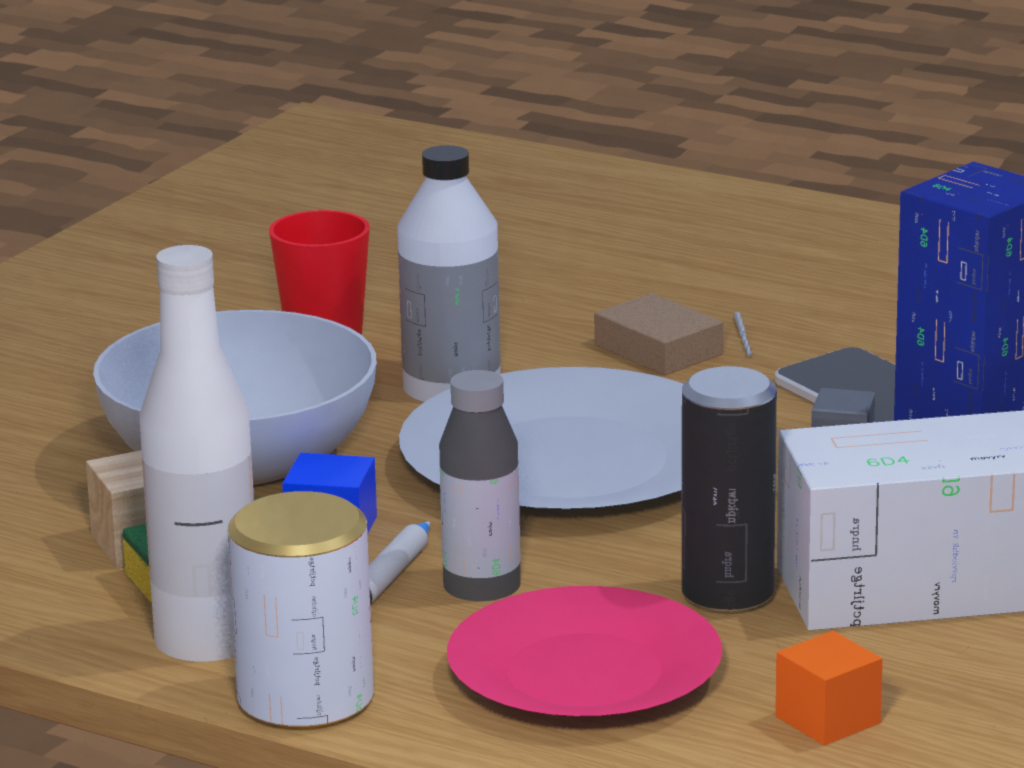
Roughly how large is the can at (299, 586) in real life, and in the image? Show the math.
Physical span ≈ 12.7 cm
Endpoints: (296, 492), (305, 729)
Span in the image = √((305 − 296)² + (729 − 492)²) = 237 px
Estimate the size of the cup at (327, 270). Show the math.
Physical span ≈ 5.9 cm
Endpoints: (275, 267), (365, 273)
Span in the image = √((365 − 275)² + (273 − 267)²) = 90 px
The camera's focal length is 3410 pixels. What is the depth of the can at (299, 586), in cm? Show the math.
Depth = focal length × physical span ÷ span in the image = 3410 × 12.7 ÷ 237 = 182.7 cm
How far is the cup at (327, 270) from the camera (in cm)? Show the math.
Depth = focal length × physical span ÷ span in the image = 3410 × 5.9 ÷ 90 = 223.5 cm
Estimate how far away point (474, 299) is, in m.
2.192
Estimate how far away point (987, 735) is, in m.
1.807
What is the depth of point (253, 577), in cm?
179.4
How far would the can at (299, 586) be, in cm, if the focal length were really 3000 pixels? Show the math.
Depth = focal length × physical span ÷ span in the image = 3000 × 12.7 ÷ 237 = 160.8 cm
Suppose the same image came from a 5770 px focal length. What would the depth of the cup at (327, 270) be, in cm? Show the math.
Depth = focal length × physical span ÷ span in the image = 5770 × 5.9 ÷ 90 = 378.3 cm
